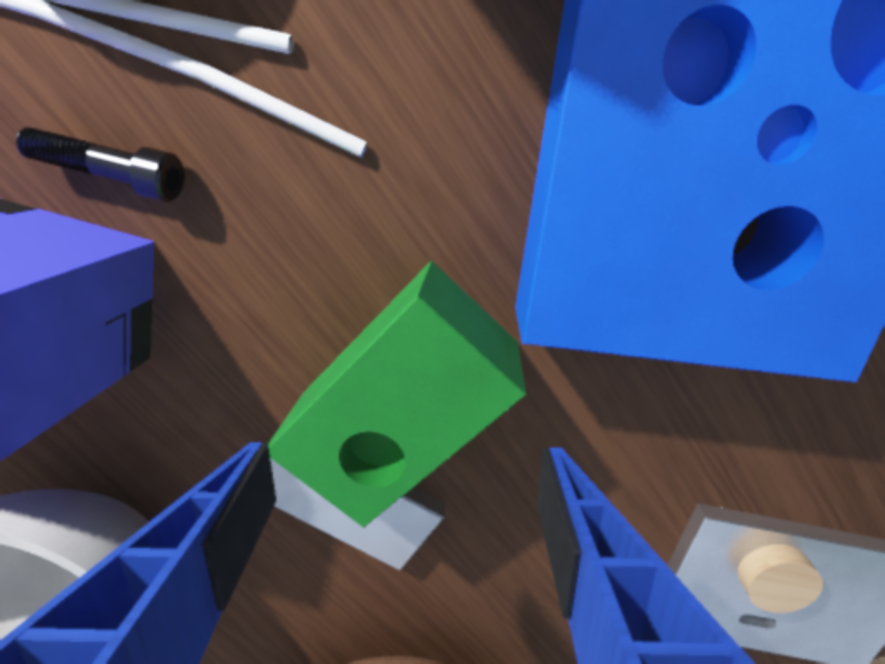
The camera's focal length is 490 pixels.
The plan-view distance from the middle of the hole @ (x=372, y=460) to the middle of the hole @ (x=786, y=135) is 0.140 m.
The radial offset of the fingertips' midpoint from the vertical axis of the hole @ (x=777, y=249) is 0.104 m.
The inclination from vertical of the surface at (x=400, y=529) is 90 degrees.
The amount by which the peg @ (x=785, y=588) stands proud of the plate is 0.009 m.
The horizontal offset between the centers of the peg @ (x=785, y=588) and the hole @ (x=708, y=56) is 0.193 m.
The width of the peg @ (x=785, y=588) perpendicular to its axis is 0.027 m.
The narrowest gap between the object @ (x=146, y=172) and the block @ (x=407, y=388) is 0.075 m.
